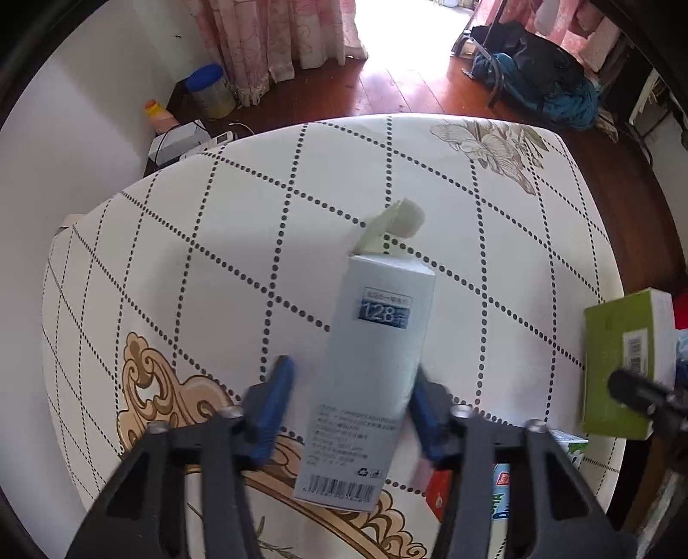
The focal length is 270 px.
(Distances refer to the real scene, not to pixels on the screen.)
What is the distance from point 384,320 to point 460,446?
51 millimetres

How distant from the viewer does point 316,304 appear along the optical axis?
0.468 ft

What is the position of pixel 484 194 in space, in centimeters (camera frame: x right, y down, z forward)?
(9.3, -6.7, 15.4)

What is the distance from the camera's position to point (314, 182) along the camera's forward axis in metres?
0.16

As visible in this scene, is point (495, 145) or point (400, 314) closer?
point (400, 314)

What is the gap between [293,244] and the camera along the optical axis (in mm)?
149

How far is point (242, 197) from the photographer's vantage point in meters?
0.16

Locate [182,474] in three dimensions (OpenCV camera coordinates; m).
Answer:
(-0.053, 0.058, 0.058)

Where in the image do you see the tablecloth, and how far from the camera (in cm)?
(258, 224), 15.2 cm

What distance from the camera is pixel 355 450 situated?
87 millimetres

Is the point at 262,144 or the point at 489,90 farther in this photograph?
the point at 489,90

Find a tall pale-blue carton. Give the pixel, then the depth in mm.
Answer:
(379, 370), 92 mm

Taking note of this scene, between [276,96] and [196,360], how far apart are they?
37.45 inches

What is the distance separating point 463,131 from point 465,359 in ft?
0.55

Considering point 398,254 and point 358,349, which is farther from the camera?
point 398,254

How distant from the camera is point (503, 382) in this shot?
0.435 ft

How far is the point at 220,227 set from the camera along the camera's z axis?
0.15 meters

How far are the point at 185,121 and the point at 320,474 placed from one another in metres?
1.07

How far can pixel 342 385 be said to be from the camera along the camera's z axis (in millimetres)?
92
